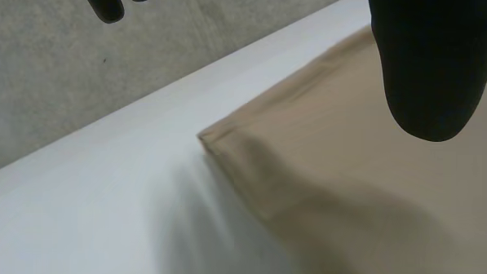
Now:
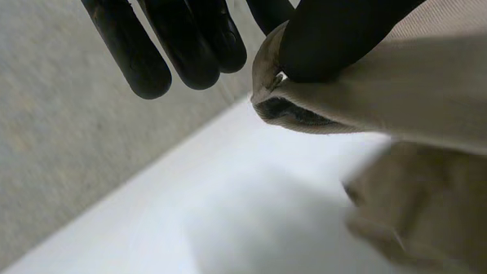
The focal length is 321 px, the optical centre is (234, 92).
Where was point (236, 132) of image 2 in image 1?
[213, 81]
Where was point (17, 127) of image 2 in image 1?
[38, 50]
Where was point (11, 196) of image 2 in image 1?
[29, 104]
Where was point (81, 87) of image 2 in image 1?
[93, 26]
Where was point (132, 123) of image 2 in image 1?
[131, 62]
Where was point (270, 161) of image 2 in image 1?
[233, 103]
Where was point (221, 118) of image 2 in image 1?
[203, 70]
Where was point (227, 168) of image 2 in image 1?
[202, 104]
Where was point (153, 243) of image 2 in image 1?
[145, 144]
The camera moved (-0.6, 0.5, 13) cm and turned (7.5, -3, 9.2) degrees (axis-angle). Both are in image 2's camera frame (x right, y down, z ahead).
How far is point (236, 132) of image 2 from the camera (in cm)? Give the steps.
Match in image 1: (213, 81)
Lens distortion: small
With the camera's turn undone = (213, 81) rotated by (-7.5, 3, -9.2) degrees = (232, 125)
Shift in y = 125 - 132 = -7 px, too small to triangulate
Depth by eye ≈ 43.1 cm
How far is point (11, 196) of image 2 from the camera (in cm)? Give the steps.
Match in image 1: (29, 104)
Lens distortion: small
With the camera's turn undone = (29, 104) rotated by (-7.5, 3, -9.2) degrees = (56, 176)
Shift in x = 56 - 11 = 45 px
Pixels from centre = 56 - 234 = -178 px
Depth = (focal length × move right - pixels from centre × move ahead) / shift = (321 × (-0.6) - (-178) × 13) / 45 = (-192.6 - (-2314)) / 45 = 2121.4 / 45 = 47.1 cm
